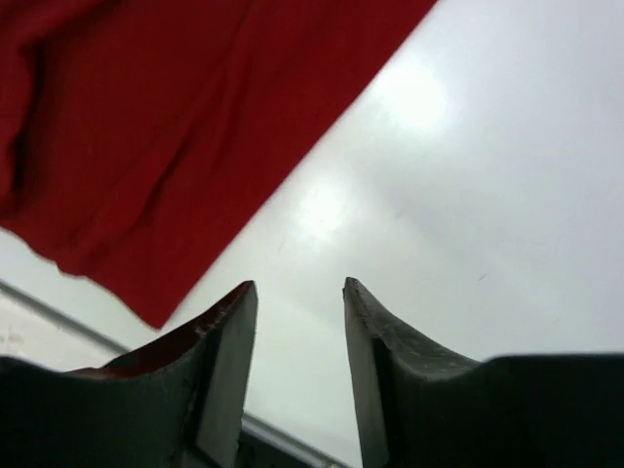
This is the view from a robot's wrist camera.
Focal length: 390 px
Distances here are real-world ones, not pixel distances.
How far do you reckon the point at x=456, y=31 is from the point at x=42, y=133?
Answer:
Approx. 26.2 cm
How far would I have to move to get from the point at x=404, y=385 to the point at x=130, y=214 in a straight line?
Answer:
Approx. 26.2 cm
nearer the camera? the point at x=42, y=133 or the point at x=257, y=375
Answer:
The point at x=42, y=133
